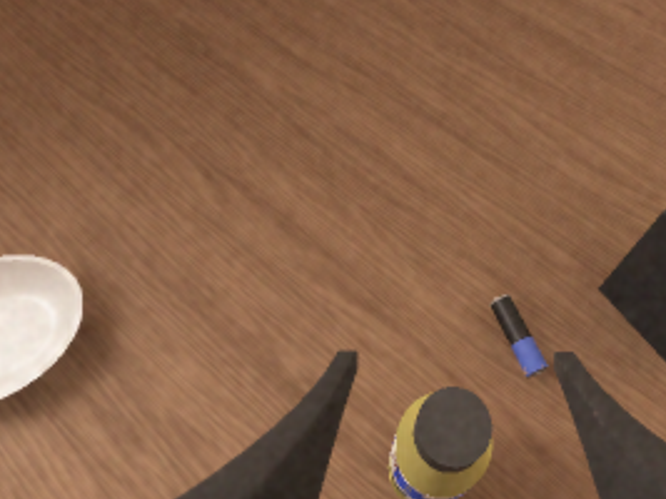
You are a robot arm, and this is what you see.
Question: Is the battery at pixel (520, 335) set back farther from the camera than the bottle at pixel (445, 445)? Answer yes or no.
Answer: yes

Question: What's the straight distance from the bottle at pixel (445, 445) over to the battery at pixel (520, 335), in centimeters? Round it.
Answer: They're about 12 centimeters apart.

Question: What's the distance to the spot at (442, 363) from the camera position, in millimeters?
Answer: Estimated at 295 millimeters.

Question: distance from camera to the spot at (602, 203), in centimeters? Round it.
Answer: 35 centimeters from the camera.

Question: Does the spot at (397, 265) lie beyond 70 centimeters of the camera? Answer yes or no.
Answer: no

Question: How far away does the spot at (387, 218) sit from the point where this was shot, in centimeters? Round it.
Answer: Approximately 35 centimeters.

